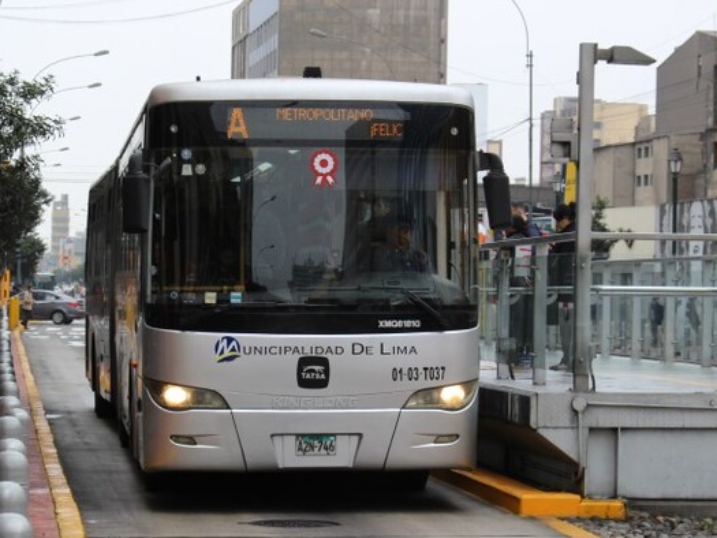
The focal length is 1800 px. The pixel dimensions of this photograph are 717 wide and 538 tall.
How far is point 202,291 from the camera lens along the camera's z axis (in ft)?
44.6

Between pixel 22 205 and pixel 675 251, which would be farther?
pixel 22 205

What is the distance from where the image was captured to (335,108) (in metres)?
14.1

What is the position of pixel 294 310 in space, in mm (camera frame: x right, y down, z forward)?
(-484, 314, 13582)

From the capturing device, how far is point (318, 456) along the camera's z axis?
13.7 metres

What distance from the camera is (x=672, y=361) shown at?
15656 mm

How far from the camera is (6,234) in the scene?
27.2 m

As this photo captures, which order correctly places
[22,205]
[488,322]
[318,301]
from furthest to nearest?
[22,205], [488,322], [318,301]

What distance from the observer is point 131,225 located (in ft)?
44.7

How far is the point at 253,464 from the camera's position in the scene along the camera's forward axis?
13640mm

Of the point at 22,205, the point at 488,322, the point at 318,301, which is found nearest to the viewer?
the point at 318,301

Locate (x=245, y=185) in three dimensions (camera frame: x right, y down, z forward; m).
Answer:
(-0.87, -0.64, 13.75)

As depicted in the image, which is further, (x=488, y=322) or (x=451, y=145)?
(x=488, y=322)

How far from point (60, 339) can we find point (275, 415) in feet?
155

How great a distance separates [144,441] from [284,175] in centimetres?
235

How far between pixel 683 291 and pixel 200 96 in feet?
15.8

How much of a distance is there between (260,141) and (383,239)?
122 cm

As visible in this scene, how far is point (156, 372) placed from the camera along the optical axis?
544 inches

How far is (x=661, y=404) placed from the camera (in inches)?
572

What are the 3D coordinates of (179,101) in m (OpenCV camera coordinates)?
(-1.39, -1.30, 13.96)

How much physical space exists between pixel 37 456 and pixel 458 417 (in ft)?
17.5

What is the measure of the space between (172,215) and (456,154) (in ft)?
7.47

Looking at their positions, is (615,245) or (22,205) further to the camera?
(22,205)
